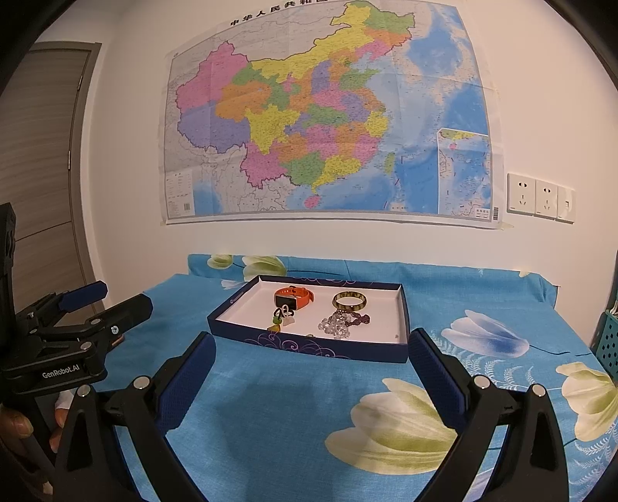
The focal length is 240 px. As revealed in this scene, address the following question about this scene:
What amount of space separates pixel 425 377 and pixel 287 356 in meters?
0.24

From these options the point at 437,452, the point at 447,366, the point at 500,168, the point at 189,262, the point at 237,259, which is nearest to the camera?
the point at 447,366

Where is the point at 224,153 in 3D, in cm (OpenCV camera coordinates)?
(-22.2, -29.4, 53.5)

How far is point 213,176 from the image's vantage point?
56.6 centimetres

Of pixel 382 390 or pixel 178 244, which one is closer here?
pixel 382 390

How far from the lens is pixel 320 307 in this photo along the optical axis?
41.7 centimetres

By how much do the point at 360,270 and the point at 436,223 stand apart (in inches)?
7.79

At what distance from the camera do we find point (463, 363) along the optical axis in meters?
0.25

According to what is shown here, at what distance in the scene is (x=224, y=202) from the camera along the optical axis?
57.9 centimetres

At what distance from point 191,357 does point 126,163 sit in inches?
39.27

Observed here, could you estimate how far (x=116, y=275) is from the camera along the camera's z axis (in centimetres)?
89.7

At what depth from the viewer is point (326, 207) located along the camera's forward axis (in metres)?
0.51

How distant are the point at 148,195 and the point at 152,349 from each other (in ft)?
2.03

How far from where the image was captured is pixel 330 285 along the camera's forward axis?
46.2cm

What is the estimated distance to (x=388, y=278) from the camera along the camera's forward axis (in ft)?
1.60

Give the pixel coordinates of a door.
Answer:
[39,154]

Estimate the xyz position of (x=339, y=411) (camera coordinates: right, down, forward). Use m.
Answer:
(0.030, 0.148, 0.210)

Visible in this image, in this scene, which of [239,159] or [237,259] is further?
[237,259]
